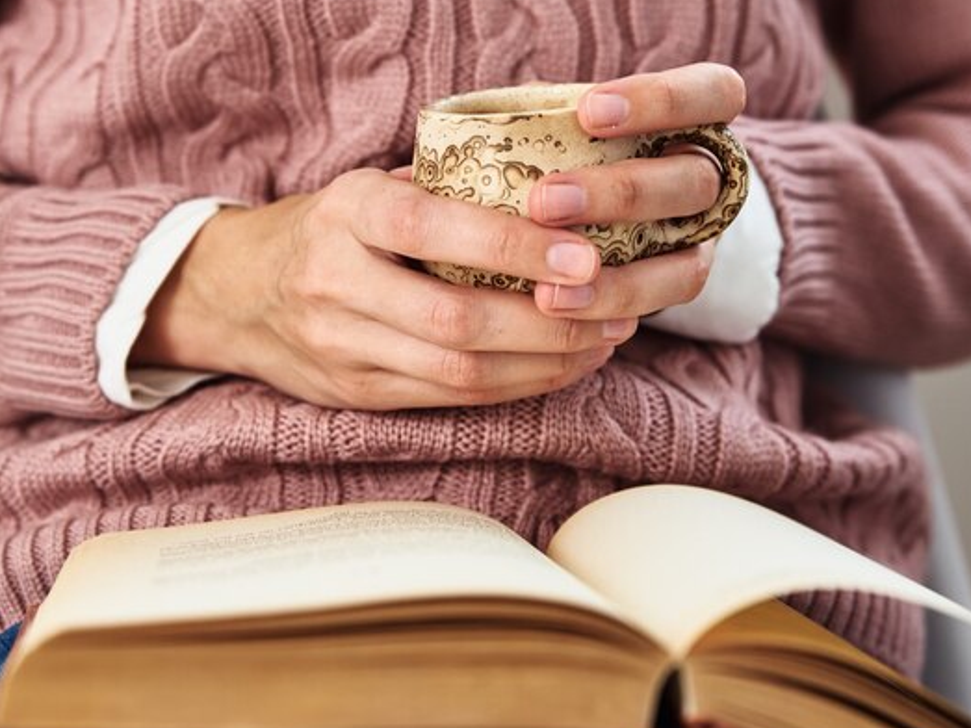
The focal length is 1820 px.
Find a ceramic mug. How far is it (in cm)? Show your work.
Pixel: (550, 143)
Endpoints: (416, 147), (743, 199)
Apparent size = √((743 - 416)² + (199 - 147)²) = 331 px
Physical size ≈ 11.5 cm
Distance from the camera = focal length × physical size / apparent size = 1820 × 11.5 / 331 = 63.2 cm
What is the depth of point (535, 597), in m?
0.552
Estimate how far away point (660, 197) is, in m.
0.626
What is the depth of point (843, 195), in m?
0.833
